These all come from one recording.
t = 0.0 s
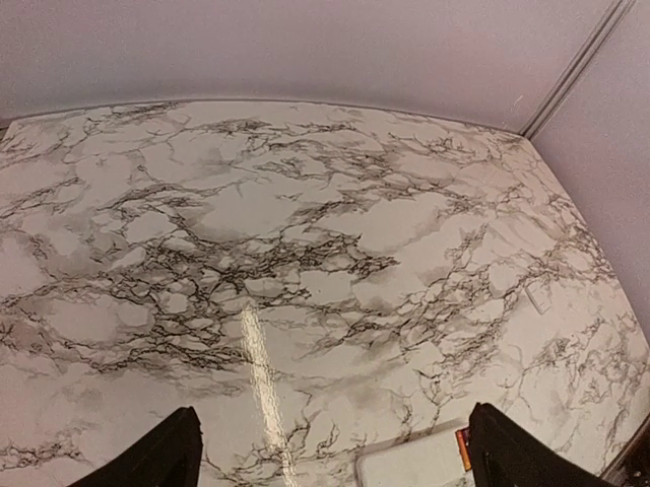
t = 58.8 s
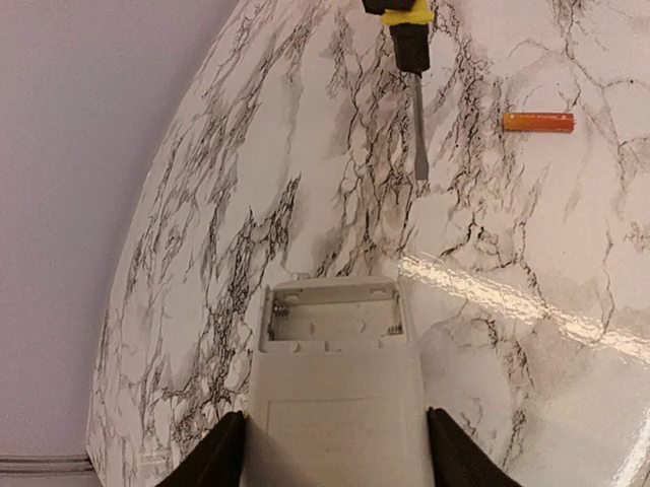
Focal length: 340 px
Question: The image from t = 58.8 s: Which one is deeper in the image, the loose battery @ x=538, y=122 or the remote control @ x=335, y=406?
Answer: loose battery

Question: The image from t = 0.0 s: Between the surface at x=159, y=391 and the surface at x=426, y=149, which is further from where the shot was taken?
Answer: surface at x=426, y=149

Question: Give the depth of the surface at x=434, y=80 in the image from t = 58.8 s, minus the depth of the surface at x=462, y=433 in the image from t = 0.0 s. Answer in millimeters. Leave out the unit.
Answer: -81

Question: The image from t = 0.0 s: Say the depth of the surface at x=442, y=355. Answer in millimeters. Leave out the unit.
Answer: 356

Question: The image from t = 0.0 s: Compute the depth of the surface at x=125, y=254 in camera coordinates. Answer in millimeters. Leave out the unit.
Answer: 315

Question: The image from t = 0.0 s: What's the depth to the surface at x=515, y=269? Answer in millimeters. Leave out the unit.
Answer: 469

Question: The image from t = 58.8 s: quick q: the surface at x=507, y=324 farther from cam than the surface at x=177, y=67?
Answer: Nope

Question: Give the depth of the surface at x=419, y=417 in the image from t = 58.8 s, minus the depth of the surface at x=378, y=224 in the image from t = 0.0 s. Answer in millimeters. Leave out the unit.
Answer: -350

